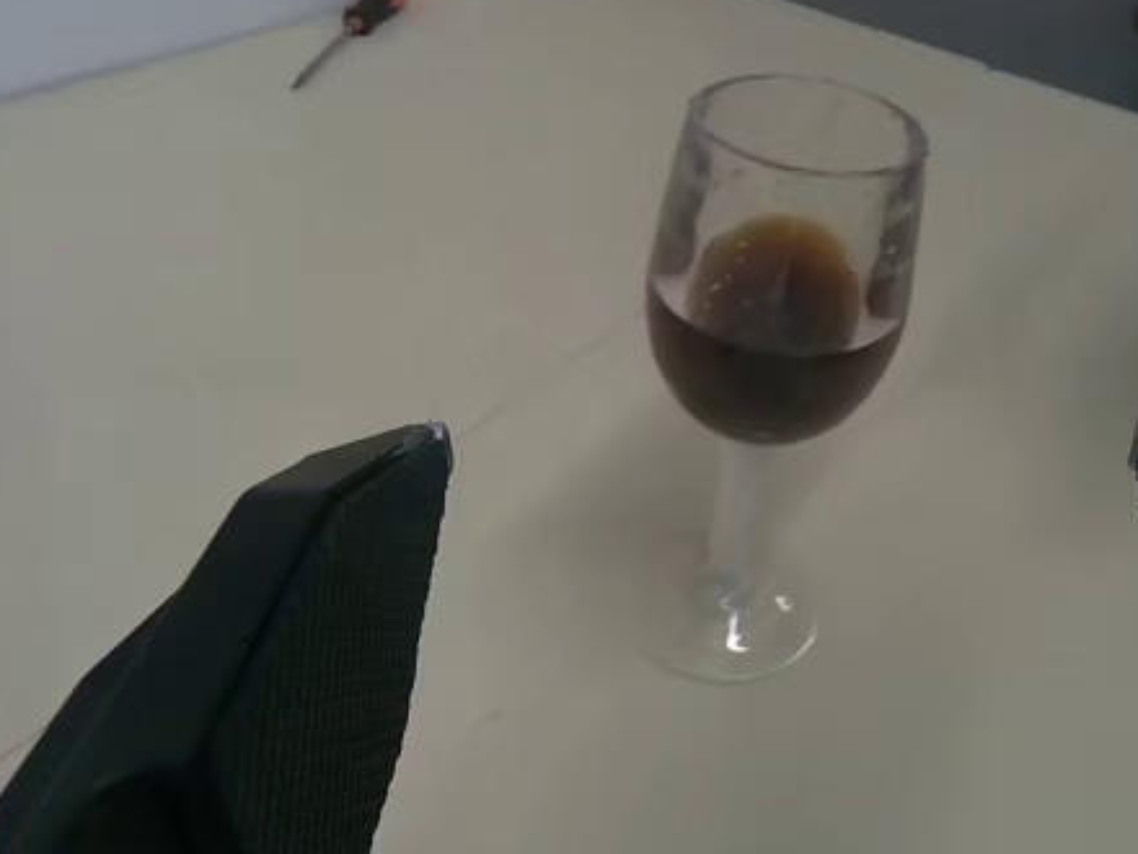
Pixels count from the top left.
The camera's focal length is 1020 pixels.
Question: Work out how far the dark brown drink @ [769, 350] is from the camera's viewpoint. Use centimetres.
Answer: 25.2 cm

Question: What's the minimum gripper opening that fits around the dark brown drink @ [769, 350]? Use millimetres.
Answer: 58 mm

